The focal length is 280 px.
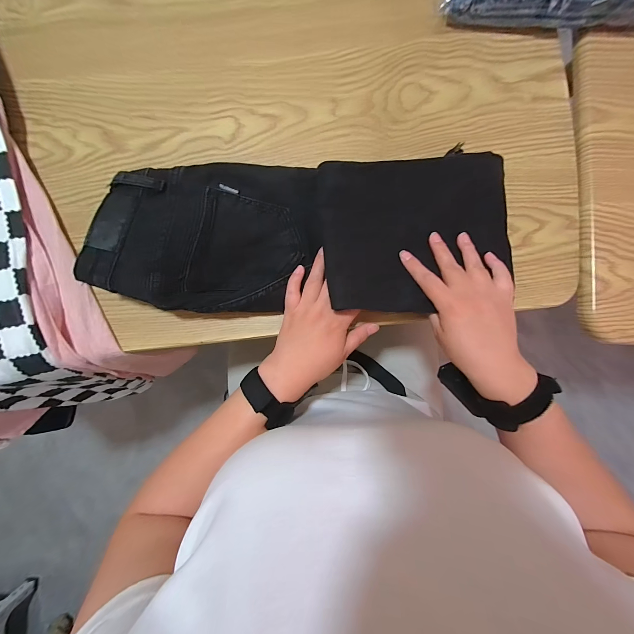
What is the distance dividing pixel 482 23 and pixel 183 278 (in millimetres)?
476

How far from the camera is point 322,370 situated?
0.299 metres

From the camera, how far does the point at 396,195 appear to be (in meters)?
0.315

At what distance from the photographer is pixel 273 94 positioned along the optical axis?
361 mm

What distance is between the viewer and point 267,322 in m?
0.348

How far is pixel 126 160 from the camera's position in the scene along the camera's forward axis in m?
0.360

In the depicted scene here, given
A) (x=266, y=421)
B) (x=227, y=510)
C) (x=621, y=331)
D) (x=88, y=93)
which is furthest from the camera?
(x=88, y=93)

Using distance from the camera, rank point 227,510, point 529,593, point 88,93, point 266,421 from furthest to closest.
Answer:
point 88,93
point 266,421
point 227,510
point 529,593

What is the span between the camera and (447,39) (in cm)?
36.0

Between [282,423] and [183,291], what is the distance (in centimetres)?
17.6

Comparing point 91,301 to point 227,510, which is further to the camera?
point 91,301

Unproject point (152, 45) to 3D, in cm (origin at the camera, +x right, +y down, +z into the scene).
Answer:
(-21.4, -35.2, 36.6)

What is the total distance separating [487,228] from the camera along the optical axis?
0.317m

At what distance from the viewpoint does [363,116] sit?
0.357 m

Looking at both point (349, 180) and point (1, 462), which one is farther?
point (1, 462)

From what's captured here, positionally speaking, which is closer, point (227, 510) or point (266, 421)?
point (227, 510)

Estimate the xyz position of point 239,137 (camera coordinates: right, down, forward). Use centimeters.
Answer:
(-9.9, -23.0, 36.1)

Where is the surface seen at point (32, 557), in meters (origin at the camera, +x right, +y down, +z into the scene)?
(-1.079, 0.912, 1.071)

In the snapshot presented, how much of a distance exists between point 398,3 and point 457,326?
419 mm

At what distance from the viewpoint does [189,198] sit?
1.043ft

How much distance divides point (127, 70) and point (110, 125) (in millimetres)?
77

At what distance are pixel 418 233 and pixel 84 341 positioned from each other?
16.36 inches

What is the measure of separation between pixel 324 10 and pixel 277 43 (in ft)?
0.242
